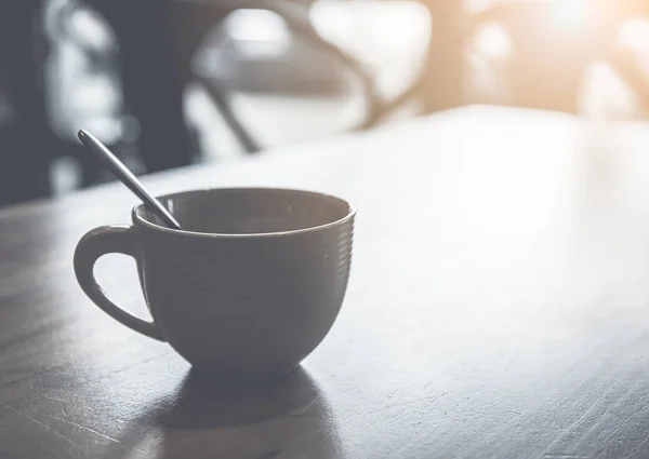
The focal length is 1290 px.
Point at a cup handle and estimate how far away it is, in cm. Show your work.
Location: (90, 283)
Endpoints: (92, 230), (144, 335)
Size in pixels = √((144 − 92)² + (335 − 230)²) = 117 px
Physical size ≈ 5.3 cm
Depth = focal length × physical size / size in pixels = 1290 × 5.3 / 117 = 58.4 cm
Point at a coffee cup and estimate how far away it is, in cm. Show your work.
Location: (234, 274)
Endpoints: (76, 274), (348, 274)
Size in pixels = 348 − 76 = 272 px
Physical size ≈ 11.8 cm
Depth = focal length × physical size / size in pixels = 1290 × 11.8 / 272 = 56.0 cm
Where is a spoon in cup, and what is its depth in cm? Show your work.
Location: (127, 177)
Endpoints: (79, 130), (180, 228)
Size in pixels = √((180 − 79)² + (228 − 130)²) = 141 px
Physical size ≈ 6.2 cm
Depth = focal length × physical size / size in pixels = 1290 × 6.2 / 141 = 56.7 cm
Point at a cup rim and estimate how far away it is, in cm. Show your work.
Location: (259, 234)
Endpoints: (131, 217), (354, 211)
Size in pixels = √((354 − 131)² + (217 − 211)²) = 223 px
Physical size ≈ 9.7 cm
Depth = focal length × physical size / size in pixels = 1290 × 9.7 / 223 = 56.1 cm
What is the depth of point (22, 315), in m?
0.659
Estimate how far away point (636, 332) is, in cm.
66.1
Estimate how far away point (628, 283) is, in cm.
74.9
